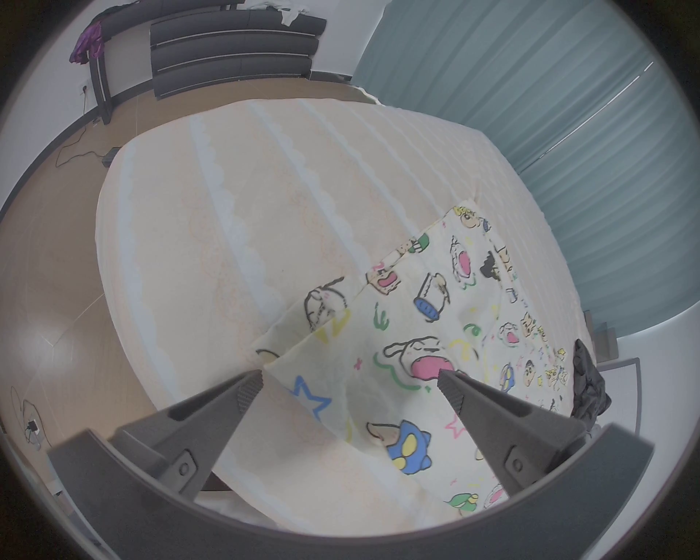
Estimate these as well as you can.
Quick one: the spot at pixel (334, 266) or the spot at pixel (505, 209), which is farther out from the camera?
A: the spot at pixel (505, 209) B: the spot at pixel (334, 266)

A

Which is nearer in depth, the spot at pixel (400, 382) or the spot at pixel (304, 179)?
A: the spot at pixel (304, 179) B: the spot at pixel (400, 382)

B

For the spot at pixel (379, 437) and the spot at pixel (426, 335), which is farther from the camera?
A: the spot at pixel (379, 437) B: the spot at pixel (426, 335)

B

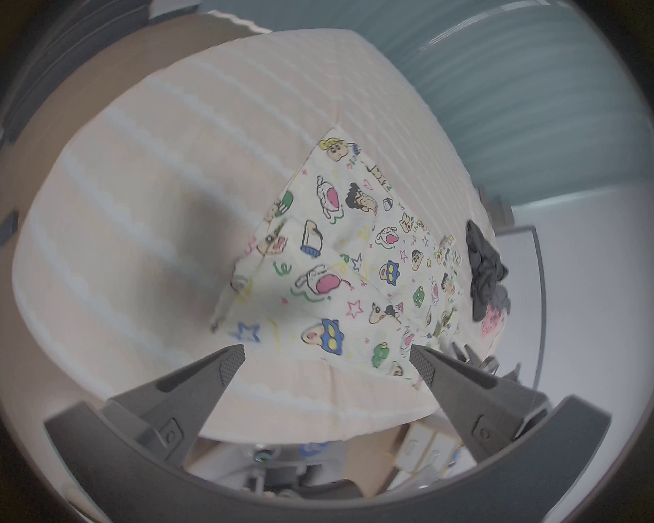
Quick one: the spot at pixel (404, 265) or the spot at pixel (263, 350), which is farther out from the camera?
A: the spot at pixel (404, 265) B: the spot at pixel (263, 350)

A

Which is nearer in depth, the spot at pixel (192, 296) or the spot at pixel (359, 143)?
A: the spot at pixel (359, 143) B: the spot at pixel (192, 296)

B

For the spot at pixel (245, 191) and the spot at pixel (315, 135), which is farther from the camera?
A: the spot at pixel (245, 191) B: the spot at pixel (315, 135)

B

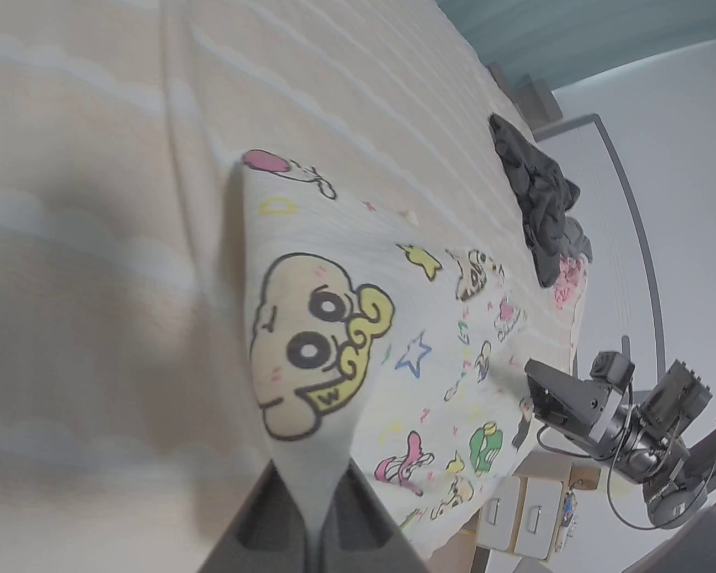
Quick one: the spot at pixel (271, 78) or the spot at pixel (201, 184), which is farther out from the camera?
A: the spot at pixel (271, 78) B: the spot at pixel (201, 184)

A

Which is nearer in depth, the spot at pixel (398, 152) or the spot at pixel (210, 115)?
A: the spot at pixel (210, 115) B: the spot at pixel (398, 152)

A

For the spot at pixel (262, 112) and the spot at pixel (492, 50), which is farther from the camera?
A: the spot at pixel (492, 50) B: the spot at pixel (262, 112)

A

